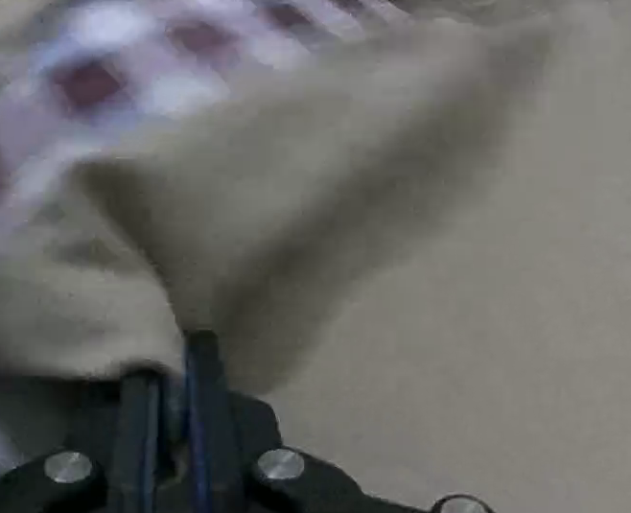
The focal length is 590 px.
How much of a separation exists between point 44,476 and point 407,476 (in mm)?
89

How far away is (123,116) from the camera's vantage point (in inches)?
6.20

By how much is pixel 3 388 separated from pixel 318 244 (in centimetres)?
8.6

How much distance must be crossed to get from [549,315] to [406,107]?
0.266 ft

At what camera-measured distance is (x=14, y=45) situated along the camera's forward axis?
165 millimetres

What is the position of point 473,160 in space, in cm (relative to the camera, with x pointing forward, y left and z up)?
(20.6, -5.8, 3.3)

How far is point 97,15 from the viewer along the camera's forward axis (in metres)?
0.184

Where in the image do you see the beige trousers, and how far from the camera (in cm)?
[516, 260], 18.7 cm

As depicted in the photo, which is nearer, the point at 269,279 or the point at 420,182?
the point at 269,279

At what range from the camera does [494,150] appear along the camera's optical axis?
0.215 meters

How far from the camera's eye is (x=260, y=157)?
0.497 feet

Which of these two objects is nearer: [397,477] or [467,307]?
[397,477]

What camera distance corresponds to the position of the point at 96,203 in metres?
0.122

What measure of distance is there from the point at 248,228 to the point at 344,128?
0.162 feet

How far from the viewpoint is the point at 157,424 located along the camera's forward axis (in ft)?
0.294

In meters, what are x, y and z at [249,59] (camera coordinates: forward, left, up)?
(0.195, 0.021, 0.067)

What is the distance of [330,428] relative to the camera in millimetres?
135
